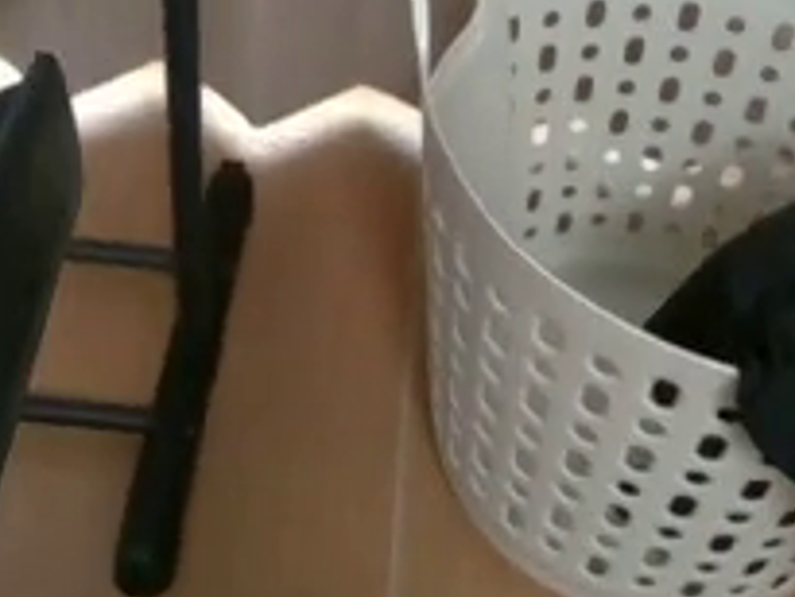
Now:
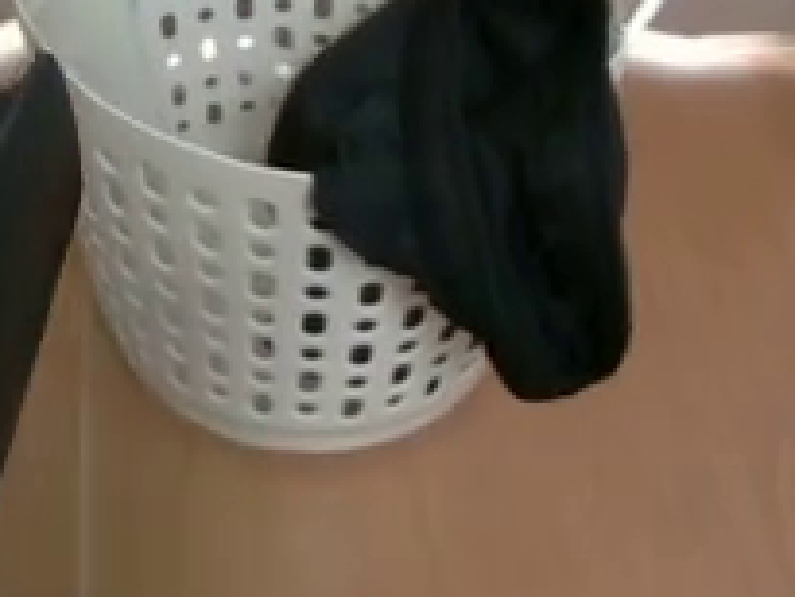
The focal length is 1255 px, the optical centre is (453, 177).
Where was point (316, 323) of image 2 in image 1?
[684, 506]
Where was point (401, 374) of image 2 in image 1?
[755, 567]
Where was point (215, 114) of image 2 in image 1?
[563, 224]
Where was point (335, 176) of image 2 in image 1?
[765, 377]
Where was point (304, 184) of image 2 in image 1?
[725, 377]
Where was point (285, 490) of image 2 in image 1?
out of view
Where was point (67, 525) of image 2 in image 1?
out of view
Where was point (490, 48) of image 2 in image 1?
out of view
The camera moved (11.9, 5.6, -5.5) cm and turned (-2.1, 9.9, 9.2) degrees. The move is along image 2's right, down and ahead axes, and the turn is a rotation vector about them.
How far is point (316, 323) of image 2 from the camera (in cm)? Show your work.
Same point in image 1: (684, 506)
Lens distortion: small
Without the rotation = (684, 506) rotated by (2.1, -9.9, -9.2) degrees = (509, 429)
Shift in x = 509 − 316 = 193 px
Pixels from centre = 509 − 453 = 56 px
Depth = (focal length × move right − pixels from centre × move ahead) ÷ shift = (1255 × 11.9 − 56 × (-5.5)) ÷ 193 = (14934.5 − (-308)) ÷ 193 = 15242.5 ÷ 193 = 79.0 cm
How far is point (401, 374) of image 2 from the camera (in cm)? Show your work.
Same point in image 1: (755, 567)
Lens distortion: small
Without the rotation = (755, 567) rotated by (2.1, -9.9, -9.2) degrees = (584, 473)
Shift in x = 584 − 401 = 183 px
Pixels from centre = 584 − 453 = 131 px
Depth = (focal length × move right − pixels from centre × move ahead) ÷ shift = (1255 × 11.9 − 131 × (-5.5)) ÷ 183 = (14934.5 − (-720.5)) ÷ 183 = 15655 ÷ 183 = 85.5 cm
